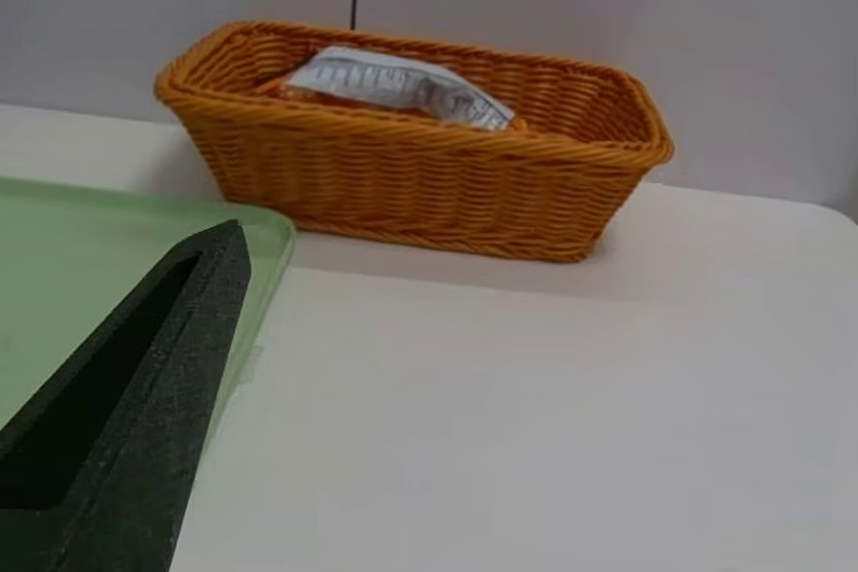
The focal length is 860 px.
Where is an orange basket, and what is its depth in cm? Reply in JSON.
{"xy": [513, 194], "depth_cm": 49.0}
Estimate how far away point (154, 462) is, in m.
0.086
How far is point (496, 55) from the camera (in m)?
0.609
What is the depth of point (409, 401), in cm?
38.8
